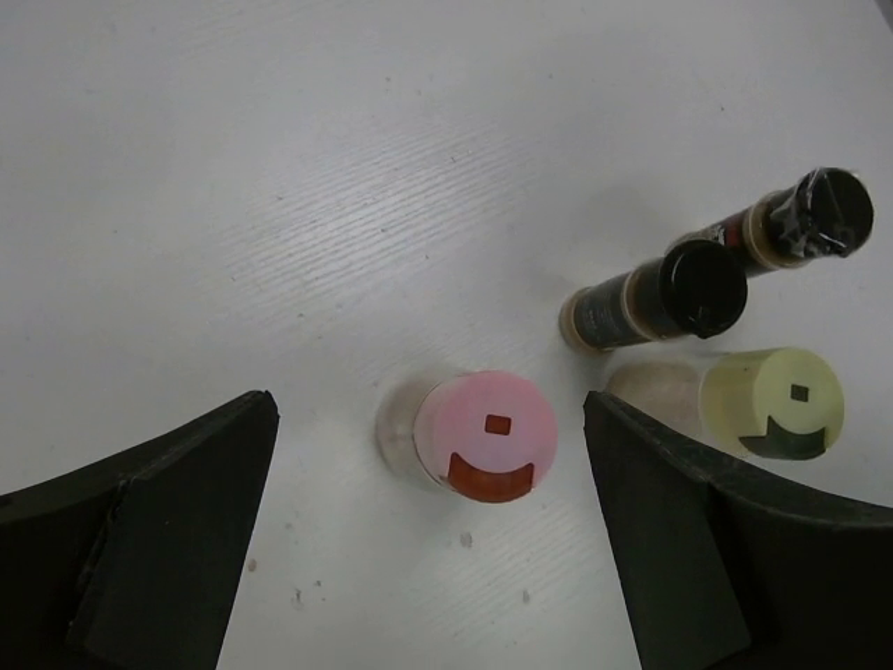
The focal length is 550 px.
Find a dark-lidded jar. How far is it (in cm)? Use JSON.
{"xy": [689, 292], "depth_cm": 21.9}
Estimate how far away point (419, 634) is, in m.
0.278
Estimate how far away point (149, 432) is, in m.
0.260
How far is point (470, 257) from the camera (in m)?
0.308
